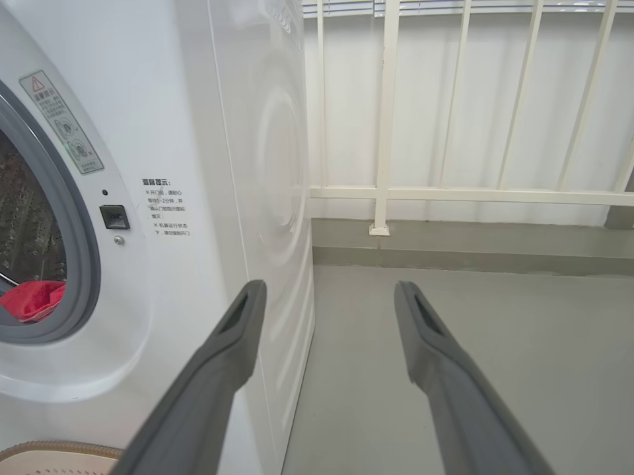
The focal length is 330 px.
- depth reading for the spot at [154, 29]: 207 mm
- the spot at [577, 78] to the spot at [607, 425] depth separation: 504 mm
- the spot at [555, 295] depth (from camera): 961 mm
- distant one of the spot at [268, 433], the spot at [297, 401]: the spot at [297, 401]
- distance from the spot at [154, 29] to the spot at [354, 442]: 633 mm
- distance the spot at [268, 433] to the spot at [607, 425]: 639 mm
